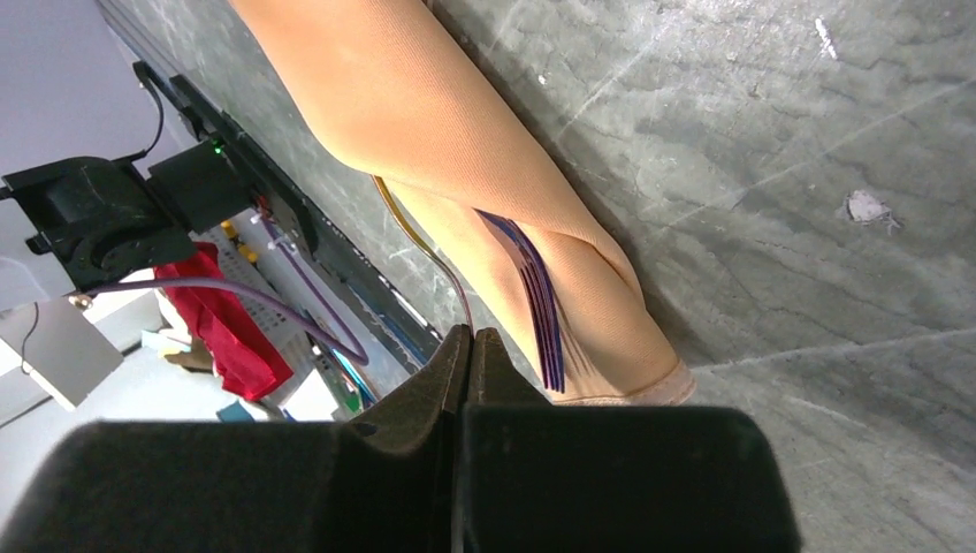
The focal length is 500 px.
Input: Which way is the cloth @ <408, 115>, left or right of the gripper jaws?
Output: Left.
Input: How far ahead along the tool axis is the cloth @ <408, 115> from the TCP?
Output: 0.040 m.
